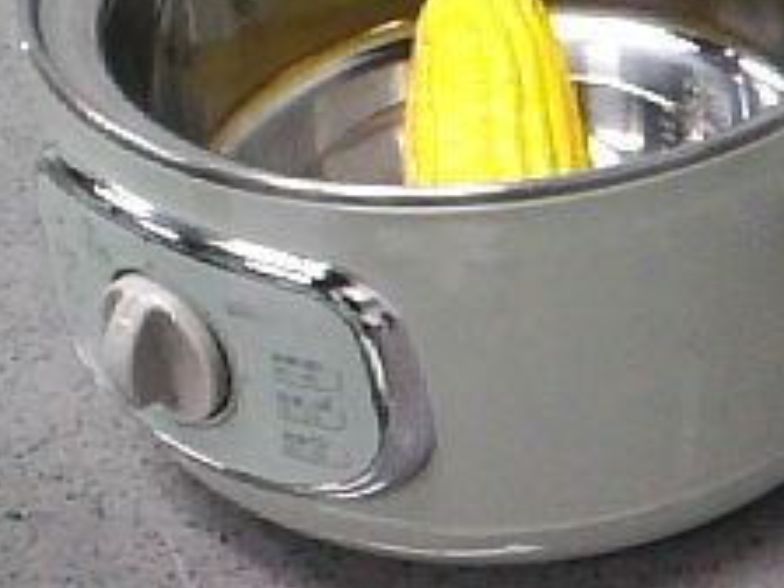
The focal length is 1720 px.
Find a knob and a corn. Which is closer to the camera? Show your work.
Knob: pixel (159, 344), depth ≈ 40.3 cm
Corn: pixel (491, 89), depth ≈ 46.2 cm
Compare the depths: 40.3 < 46.2
Answer: knob
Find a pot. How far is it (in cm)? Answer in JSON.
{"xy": [579, 362], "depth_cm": 38.7}
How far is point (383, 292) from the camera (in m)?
0.375
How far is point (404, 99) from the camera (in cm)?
52.9
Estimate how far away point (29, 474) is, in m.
0.499
